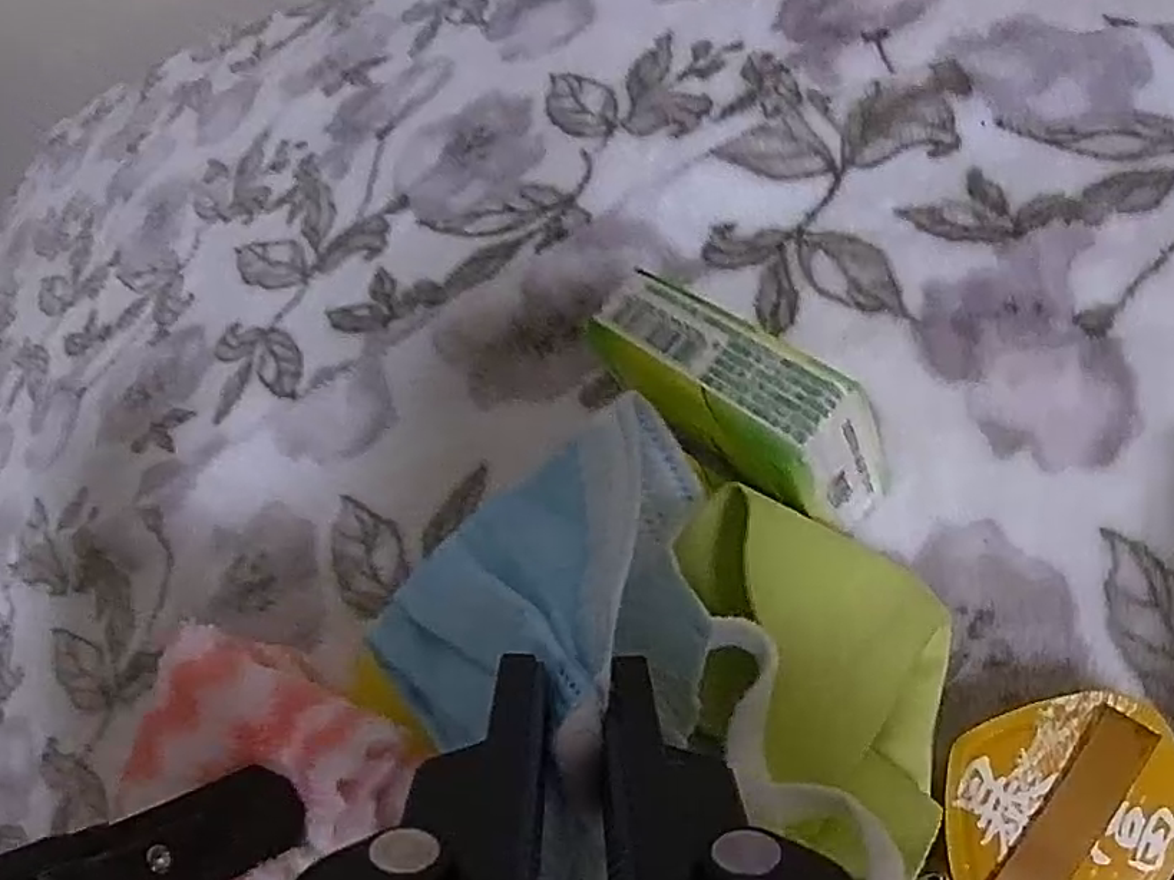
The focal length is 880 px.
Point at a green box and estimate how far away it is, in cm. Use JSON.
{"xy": [738, 390], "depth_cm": 17.4}
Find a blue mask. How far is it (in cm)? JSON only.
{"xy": [529, 569], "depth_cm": 17.0}
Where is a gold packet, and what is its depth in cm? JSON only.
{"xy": [1068, 794], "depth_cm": 13.7}
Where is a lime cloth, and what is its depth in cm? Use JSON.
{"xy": [816, 628], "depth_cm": 14.9}
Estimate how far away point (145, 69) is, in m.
0.605
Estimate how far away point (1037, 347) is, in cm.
19.5
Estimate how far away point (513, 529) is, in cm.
18.0
